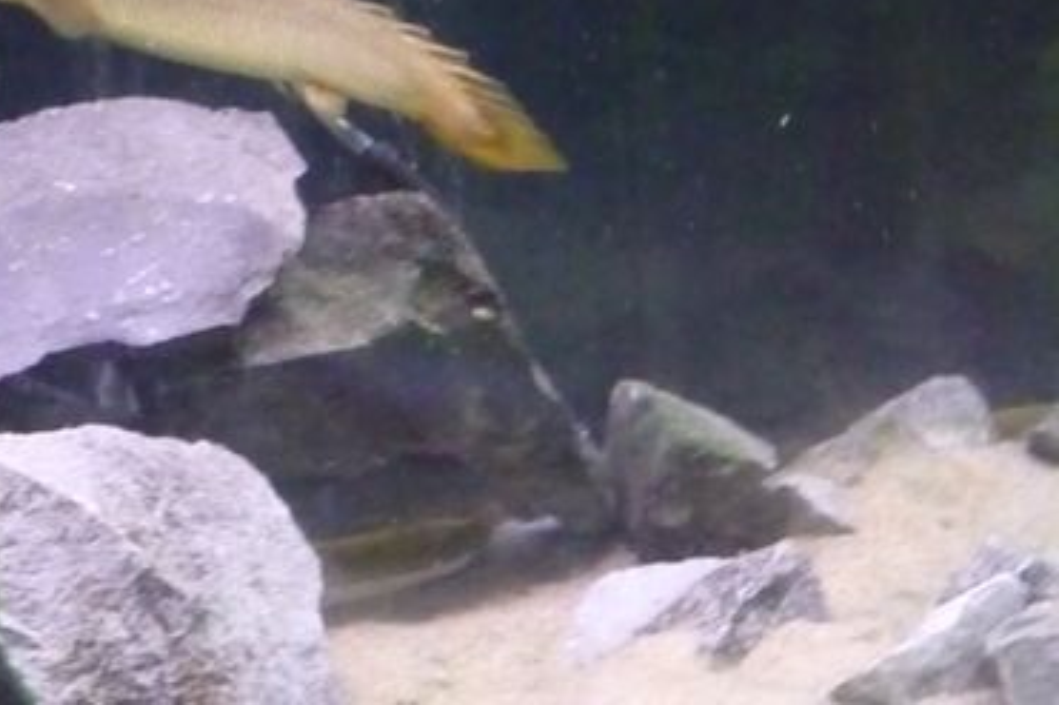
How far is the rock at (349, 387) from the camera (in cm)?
138.0
